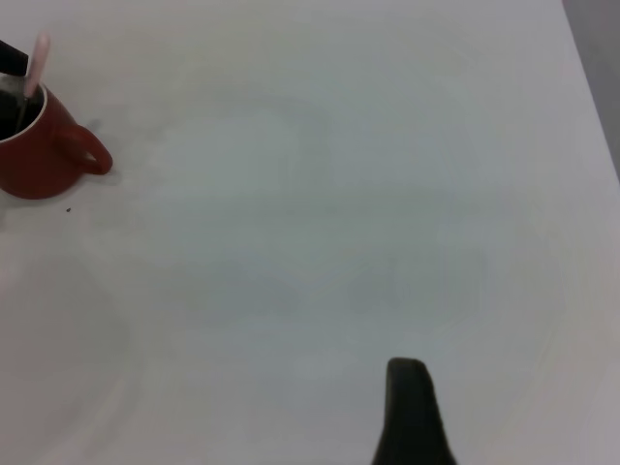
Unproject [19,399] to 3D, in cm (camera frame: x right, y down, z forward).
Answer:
(-22.9, 13.0, 47.8)

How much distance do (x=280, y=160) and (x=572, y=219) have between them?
28.2 centimetres

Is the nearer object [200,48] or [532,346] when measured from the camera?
[532,346]

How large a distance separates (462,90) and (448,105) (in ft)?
0.088

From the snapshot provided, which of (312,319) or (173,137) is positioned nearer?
(312,319)

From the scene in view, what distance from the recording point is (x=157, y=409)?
18.56 inches

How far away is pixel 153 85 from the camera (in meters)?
0.647

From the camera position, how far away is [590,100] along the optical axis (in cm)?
62.3

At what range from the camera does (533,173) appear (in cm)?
57.7

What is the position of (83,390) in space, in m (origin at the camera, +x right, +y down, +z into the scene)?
(-0.178, 0.124, 0.480)

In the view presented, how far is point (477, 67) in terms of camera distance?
0.649 metres

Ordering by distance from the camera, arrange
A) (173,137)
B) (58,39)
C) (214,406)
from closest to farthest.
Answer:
(214,406) < (173,137) < (58,39)

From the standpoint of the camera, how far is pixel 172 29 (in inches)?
27.19

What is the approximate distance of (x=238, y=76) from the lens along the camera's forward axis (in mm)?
651

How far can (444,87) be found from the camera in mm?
636

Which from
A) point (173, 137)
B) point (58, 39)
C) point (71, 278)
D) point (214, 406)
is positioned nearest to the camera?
point (214, 406)

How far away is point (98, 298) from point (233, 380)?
14.4cm

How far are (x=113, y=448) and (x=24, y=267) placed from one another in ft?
0.622

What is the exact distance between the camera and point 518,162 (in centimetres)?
58.4

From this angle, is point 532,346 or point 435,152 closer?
point 532,346

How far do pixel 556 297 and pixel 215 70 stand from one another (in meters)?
0.421

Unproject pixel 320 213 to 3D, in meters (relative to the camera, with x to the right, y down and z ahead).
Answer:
(0.015, -0.023, 0.560)

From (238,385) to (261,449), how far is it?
2.12 inches
